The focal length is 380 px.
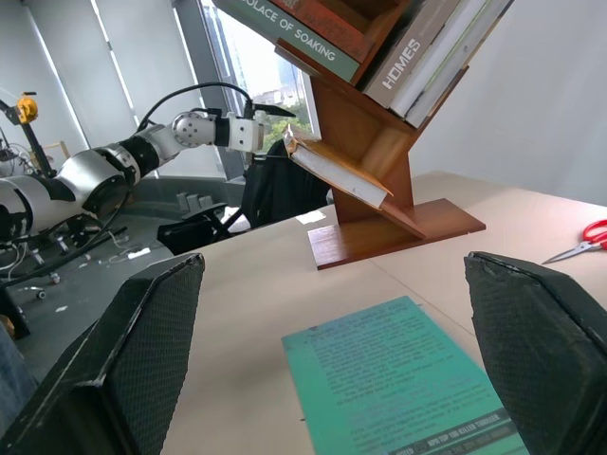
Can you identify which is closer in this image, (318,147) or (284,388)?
(284,388)

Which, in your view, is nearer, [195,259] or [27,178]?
[195,259]

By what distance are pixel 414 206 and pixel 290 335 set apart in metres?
0.41

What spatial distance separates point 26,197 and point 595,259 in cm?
65.9

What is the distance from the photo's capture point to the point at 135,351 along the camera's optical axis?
0.06 metres

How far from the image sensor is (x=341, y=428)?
315 mm

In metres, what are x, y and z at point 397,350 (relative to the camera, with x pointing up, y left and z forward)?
(-0.125, -0.102, 0.383)

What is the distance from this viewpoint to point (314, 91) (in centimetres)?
65.3

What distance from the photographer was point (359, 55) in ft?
1.66

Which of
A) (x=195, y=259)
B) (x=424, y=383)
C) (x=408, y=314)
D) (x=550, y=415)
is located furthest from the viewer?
(x=408, y=314)

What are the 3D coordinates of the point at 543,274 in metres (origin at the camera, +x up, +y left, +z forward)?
(-0.009, -0.050, 0.075)

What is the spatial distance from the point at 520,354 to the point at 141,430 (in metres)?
0.07

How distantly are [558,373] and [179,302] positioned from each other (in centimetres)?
7.6

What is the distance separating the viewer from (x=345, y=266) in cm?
60.2

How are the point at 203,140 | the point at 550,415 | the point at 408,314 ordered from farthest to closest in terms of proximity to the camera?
the point at 203,140 → the point at 408,314 → the point at 550,415

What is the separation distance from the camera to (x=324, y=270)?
608mm

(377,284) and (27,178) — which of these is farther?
(377,284)

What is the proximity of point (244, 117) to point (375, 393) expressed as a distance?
439mm

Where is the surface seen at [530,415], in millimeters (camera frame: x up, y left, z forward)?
(-36, -45, 72)

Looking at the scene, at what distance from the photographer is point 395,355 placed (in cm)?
37.7

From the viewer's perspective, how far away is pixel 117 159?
1.555 feet

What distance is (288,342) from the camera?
1.420ft

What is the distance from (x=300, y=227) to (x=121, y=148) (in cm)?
41.7
